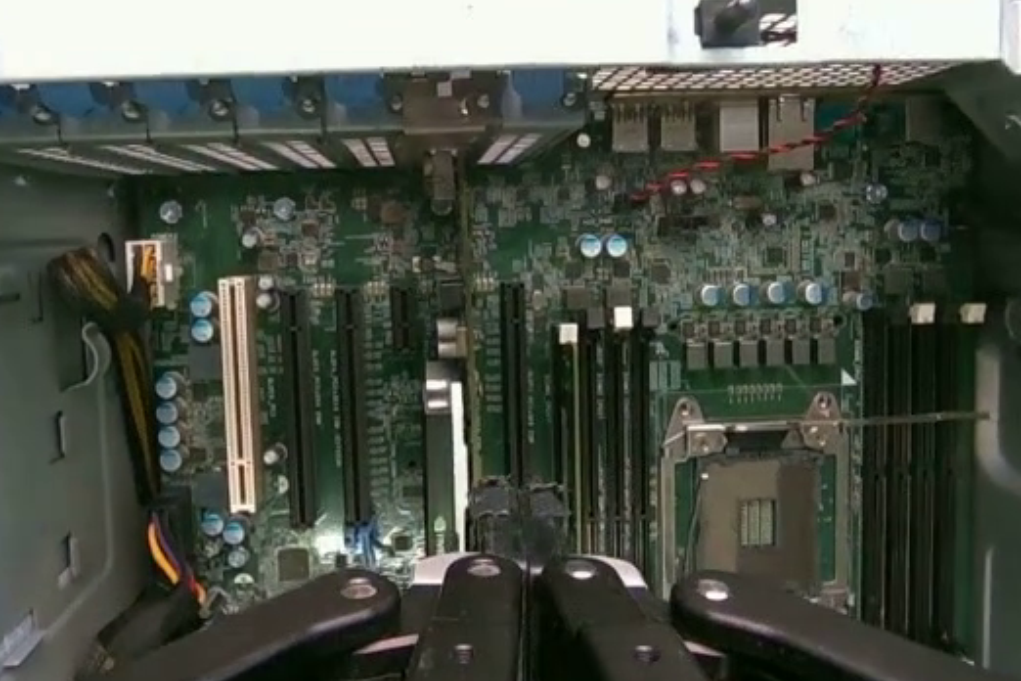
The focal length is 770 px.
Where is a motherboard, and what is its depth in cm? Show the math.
Pixel: (615, 343)
Edges: (155, 357), (955, 357)
Span in pixels = 955 - 155 = 800 px
Physical span ~ 31.1 cm
Depth = focal length * physical span / span in pixels = 770 * 31.1 / 800 = 29.9 cm
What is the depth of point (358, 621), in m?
0.094
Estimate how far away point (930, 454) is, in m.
0.305
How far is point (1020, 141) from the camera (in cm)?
24.3
